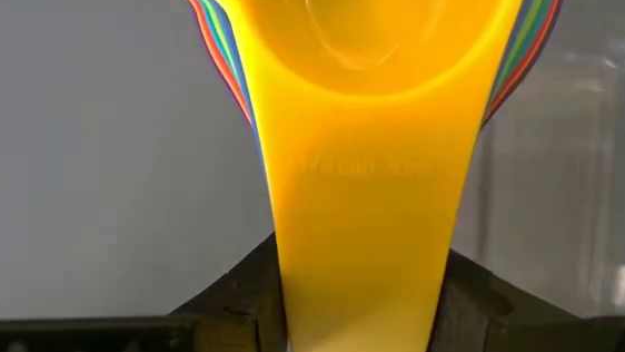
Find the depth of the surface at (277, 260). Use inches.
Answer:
Estimated at 3.2 in.
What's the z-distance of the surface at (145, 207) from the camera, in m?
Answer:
Close to 0.264 m.
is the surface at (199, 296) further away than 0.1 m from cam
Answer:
no
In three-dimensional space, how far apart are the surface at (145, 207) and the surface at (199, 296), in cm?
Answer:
Around 22.3 cm, point to point.
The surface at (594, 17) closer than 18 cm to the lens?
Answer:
no
